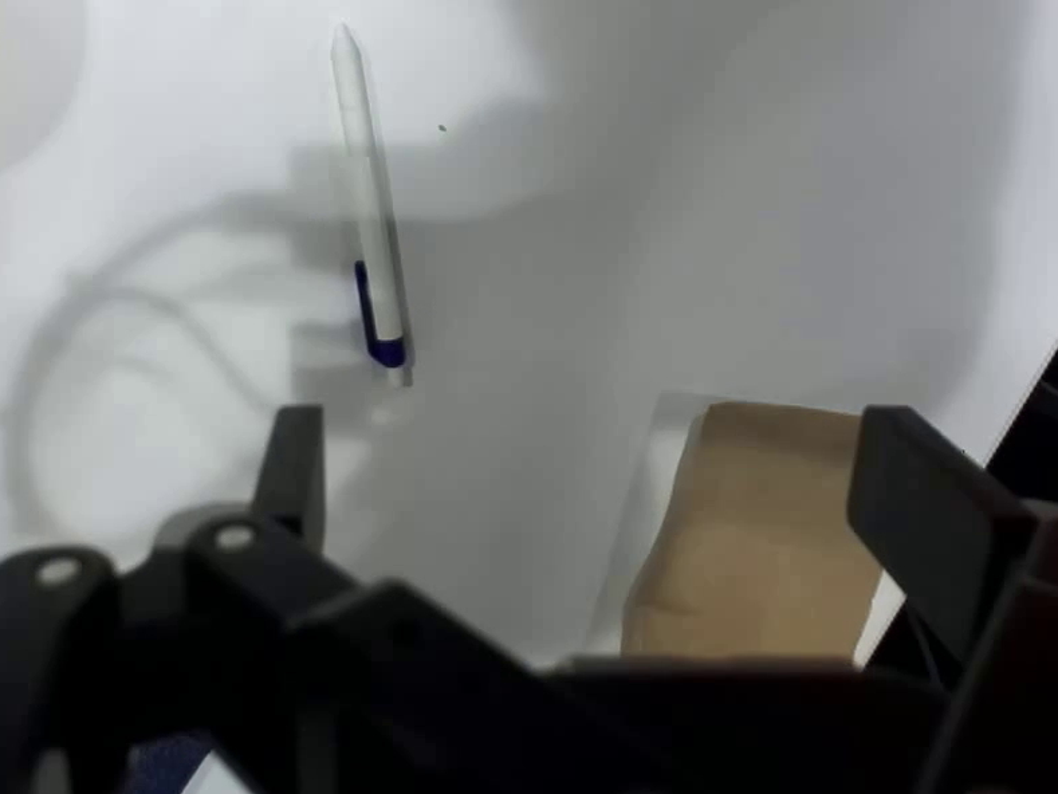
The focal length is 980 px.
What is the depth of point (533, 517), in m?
0.44
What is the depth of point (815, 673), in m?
0.10
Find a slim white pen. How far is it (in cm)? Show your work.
Position in the image: (372, 219)
Endpoints: (334, 35), (396, 382)
Size in the image = √((396 − 334)² + (382 − 35)²) = 352 px
Actual size ≈ 14.0 cm
Distance = focal length × actual size ÷ size in the image = 980 × 14.0 ÷ 352 = 39.0 cm
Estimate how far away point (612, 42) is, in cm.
36.5
